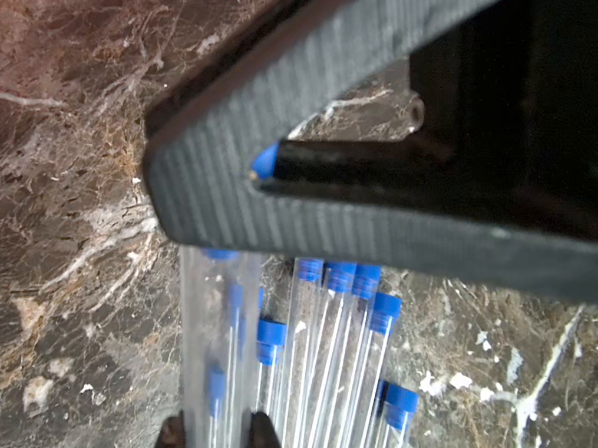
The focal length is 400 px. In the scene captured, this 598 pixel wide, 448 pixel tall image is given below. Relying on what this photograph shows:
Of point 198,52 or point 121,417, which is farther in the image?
point 198,52

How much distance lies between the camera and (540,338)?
0.30 m

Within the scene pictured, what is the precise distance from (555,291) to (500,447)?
0.883ft

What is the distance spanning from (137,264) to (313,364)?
10.6 centimetres

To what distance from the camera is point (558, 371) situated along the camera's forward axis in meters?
0.30

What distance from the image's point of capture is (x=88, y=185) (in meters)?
0.18

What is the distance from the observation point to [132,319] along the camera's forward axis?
7.33 inches

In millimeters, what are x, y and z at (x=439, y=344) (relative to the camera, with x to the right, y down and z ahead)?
(79, 67, 266)

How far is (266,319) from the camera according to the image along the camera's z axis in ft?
0.71

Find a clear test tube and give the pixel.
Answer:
(217,349)

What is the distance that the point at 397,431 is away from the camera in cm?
24.4

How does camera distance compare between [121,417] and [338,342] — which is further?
[338,342]

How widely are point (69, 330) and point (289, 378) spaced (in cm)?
11.5

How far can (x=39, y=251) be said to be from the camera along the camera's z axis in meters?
0.17

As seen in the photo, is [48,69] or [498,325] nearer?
[48,69]

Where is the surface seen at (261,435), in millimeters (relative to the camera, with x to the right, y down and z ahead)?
(-9, 42, 85)

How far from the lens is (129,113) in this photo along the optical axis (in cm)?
19.3

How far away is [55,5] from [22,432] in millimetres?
198
